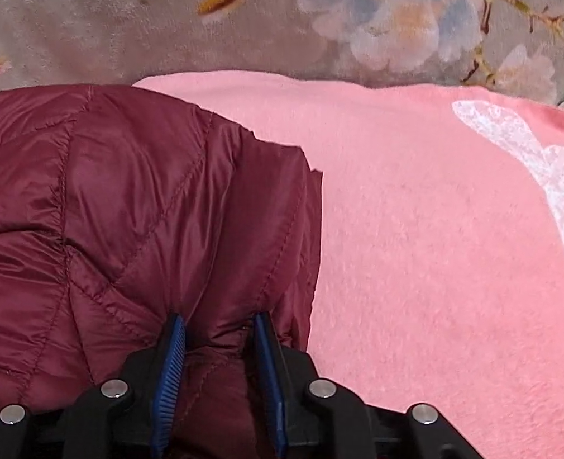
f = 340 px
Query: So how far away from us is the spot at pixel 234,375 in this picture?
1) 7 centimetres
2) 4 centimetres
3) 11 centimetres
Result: 3
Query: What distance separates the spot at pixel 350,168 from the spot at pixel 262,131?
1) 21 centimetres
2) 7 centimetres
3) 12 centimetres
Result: 2
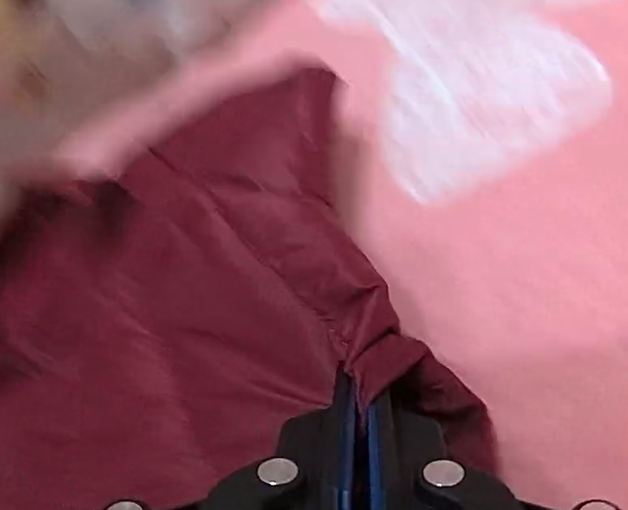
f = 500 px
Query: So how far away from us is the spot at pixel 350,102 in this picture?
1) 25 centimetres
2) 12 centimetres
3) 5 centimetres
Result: 1
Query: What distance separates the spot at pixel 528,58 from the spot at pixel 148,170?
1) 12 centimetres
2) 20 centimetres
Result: 2
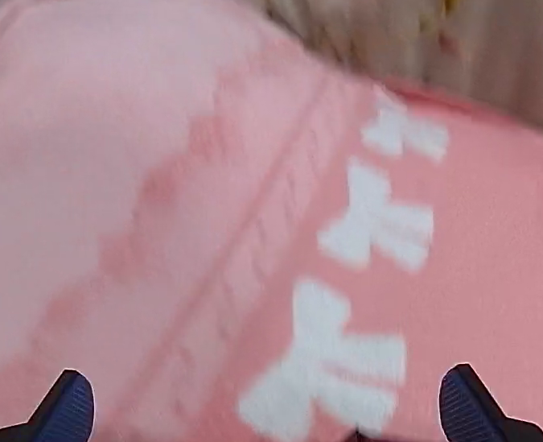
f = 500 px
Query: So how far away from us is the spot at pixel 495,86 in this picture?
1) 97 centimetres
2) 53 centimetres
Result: 2
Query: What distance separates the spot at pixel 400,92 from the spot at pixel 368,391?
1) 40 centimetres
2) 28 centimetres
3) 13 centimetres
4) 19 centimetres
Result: 1
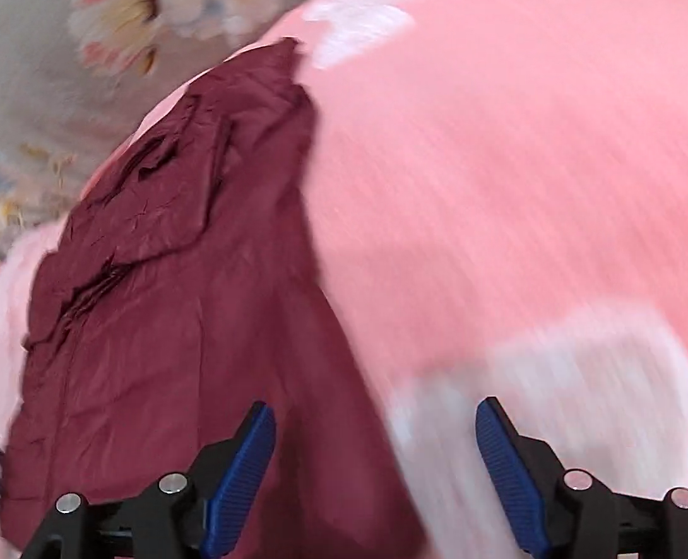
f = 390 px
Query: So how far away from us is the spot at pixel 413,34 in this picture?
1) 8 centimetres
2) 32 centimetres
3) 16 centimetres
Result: 2
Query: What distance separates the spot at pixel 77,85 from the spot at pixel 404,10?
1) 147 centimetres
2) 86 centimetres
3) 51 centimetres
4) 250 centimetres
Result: 3
